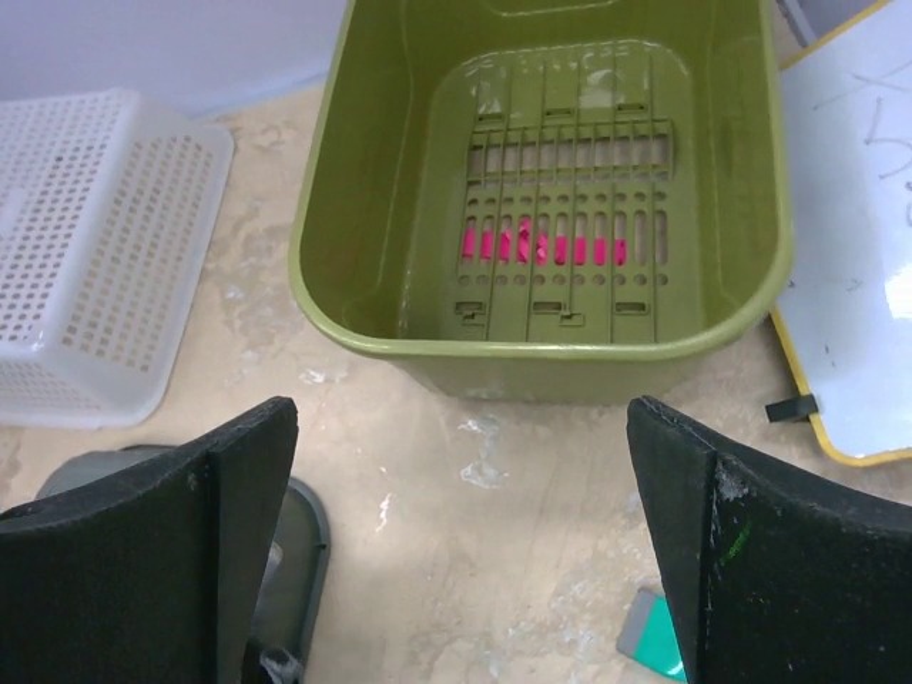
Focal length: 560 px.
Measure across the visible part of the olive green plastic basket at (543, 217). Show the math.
Actual span ≈ 27.2 cm
Opposite edges: (301, 201), (787, 201)
Apparent span = 787 - 301 = 486 px
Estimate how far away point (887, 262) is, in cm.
36.1
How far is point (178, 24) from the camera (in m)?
0.56
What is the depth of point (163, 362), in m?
0.53
